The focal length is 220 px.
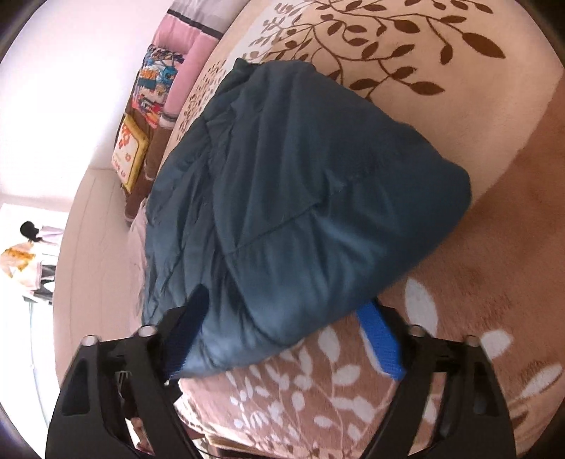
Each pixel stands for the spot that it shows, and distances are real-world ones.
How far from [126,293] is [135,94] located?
1.075m

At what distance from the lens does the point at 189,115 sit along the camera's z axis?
1.934ft

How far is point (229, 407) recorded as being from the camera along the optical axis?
0.241 metres

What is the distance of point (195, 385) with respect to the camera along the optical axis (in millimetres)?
338

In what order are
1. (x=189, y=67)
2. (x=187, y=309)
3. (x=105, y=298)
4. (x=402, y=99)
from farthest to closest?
(x=105, y=298), (x=189, y=67), (x=402, y=99), (x=187, y=309)

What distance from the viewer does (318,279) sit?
90 mm

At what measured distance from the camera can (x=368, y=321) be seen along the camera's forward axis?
9.1 cm

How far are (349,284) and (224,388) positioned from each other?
0.274m

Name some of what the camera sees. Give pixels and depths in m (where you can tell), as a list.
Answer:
- blanket (494, 247)
- pillows (155, 88): 0.716 m
- jacket (304, 198)

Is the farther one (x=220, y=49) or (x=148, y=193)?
(x=148, y=193)

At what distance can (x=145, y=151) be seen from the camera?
3.134ft

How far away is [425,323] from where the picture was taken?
95 mm

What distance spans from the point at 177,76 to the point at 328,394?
1.038 metres

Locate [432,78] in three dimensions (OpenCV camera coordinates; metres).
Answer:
(0.099, -0.102, 0.090)

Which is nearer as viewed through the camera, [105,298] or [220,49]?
[220,49]

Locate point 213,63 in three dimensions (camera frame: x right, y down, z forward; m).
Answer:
(-0.215, -0.542, 0.520)

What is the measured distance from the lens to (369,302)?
0.093 m

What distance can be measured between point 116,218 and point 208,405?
4.544 feet
